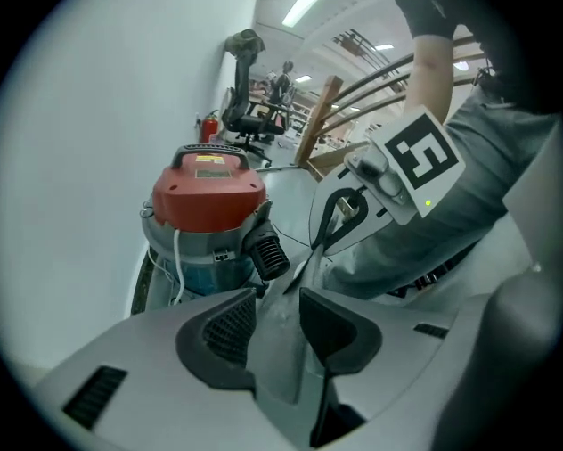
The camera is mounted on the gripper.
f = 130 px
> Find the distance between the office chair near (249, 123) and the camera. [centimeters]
108.6
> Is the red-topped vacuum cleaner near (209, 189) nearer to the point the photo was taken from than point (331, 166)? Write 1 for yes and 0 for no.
1
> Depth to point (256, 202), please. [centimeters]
23.6
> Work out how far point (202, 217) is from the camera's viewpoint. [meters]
0.186
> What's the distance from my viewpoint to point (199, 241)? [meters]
0.206
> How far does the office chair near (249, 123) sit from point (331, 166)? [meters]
0.978
